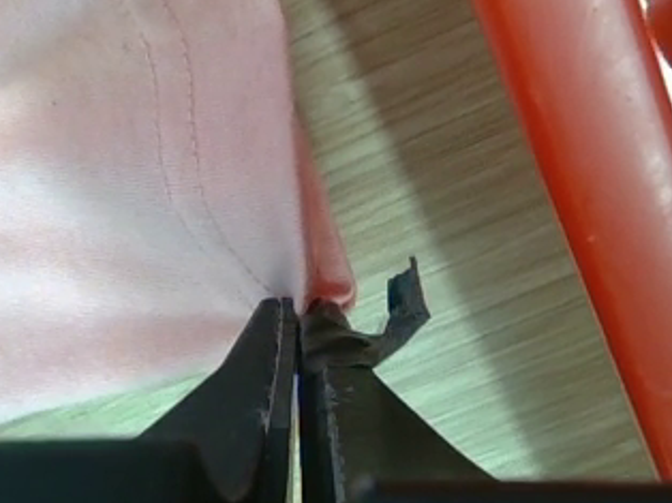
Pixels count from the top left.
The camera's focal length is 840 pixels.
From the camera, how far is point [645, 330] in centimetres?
It's 8.8 cm away.
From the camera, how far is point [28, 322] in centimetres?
It's 16.7 cm away.
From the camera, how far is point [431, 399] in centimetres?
It's 18.3 cm away.
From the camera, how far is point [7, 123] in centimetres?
It's 15.2 cm away.
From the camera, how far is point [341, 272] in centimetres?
It's 16.8 cm away.
